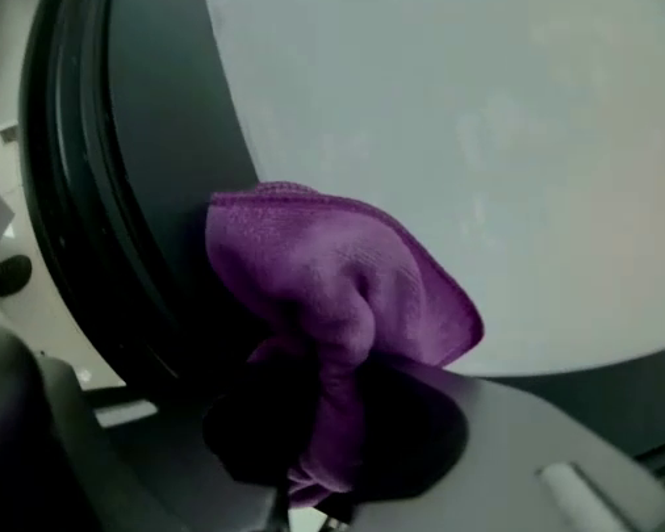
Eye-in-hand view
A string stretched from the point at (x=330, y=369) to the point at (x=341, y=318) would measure 29 millimeters.
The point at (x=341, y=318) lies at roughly 91 millimeters from the camera.
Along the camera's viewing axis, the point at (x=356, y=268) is 98 millimeters out.
